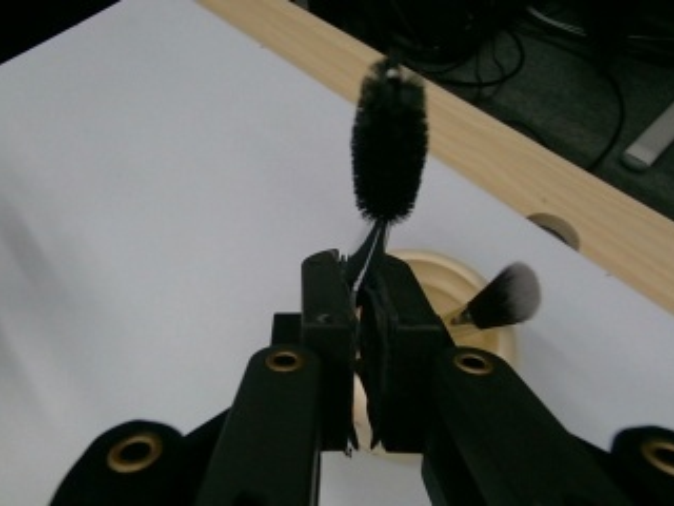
Operator: The surface at <373, 304> — depth?
Robot: 9.0 cm
Operator: Distance of the surface at <182, 232> from the lens?
Robot: 37.6 cm
Operator: Tell me the distance between the camera and the surface at <13, 300>.
Robot: 34.7 cm
Operator: What depth does the camera see the surface at <123, 226> at?
Robot: 38.0 cm
